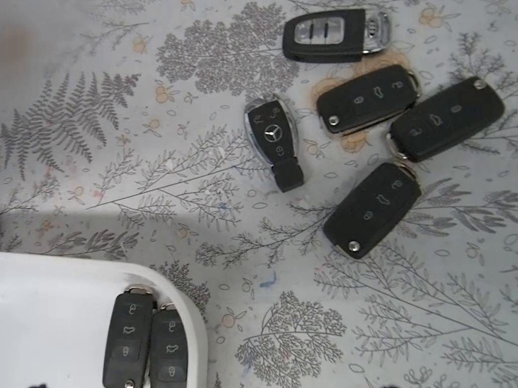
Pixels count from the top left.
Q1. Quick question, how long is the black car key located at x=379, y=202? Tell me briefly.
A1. Maybe 6.7cm.

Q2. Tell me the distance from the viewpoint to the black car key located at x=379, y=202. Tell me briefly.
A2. Approximately 22.2cm.

